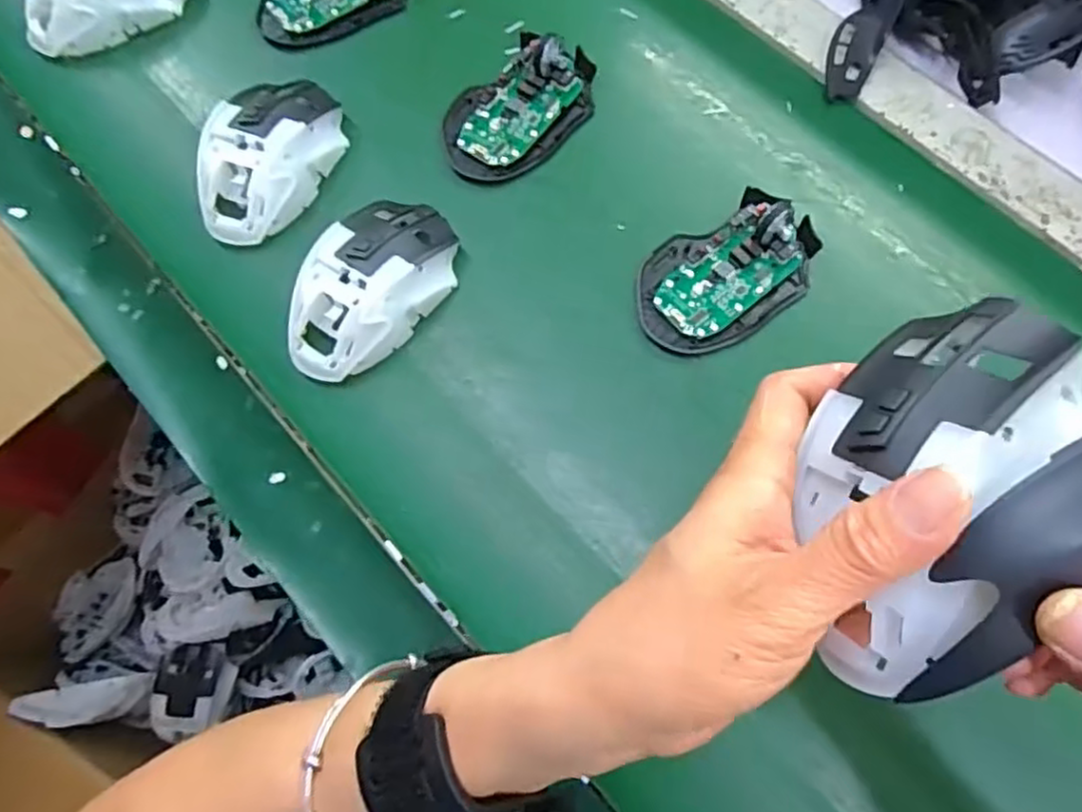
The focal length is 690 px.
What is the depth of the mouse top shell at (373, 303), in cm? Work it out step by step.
Edges: (436, 211), (294, 366)
Actual span ≈ 12.0 cm
Span in pixels = √((436 - 294)² + (366 - 211)²) = 210 px
Distance = focal length · actual span / span in pixels = 690 · 12.0 / 210 = 39.4 cm
